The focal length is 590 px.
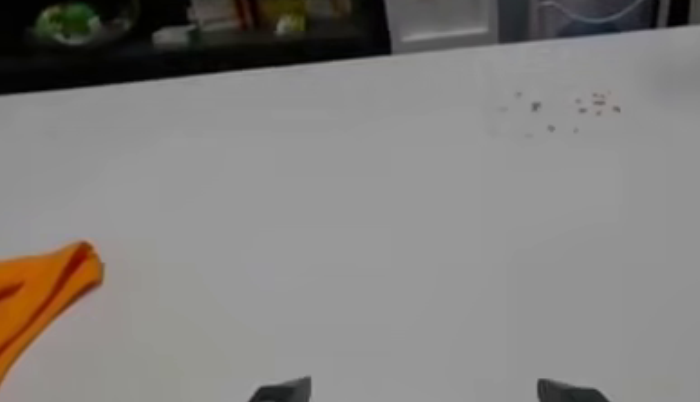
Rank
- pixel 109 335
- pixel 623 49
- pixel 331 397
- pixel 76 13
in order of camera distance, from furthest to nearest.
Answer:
pixel 76 13, pixel 623 49, pixel 109 335, pixel 331 397

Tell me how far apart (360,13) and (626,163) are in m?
1.563

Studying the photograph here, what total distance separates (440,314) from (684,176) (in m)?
0.217

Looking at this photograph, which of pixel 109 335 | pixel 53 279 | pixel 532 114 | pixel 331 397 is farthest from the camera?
pixel 532 114

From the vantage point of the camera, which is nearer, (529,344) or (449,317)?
(529,344)

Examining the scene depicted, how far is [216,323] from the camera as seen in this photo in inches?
15.25

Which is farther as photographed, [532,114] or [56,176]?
[56,176]

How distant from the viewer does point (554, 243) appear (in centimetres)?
38.5

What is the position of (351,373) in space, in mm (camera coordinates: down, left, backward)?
(98, -1, -330)

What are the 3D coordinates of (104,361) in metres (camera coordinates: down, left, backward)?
(0.102, 0.155, -0.380)

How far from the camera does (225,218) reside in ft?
1.599

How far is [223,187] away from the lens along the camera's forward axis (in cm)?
52.6

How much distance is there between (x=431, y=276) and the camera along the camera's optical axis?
0.382 m

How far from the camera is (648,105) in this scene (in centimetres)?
50.3

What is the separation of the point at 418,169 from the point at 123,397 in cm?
27.5

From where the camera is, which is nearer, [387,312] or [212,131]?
[387,312]

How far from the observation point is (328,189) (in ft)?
1.619

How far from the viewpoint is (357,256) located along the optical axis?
415 mm

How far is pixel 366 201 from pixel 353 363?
0.159 metres

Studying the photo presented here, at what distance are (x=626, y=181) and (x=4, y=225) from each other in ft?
1.716

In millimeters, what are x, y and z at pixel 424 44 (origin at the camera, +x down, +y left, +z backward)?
(-433, -210, -1678)

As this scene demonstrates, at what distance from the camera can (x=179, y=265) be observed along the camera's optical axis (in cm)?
44.6

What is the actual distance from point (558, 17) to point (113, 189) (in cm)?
158.6
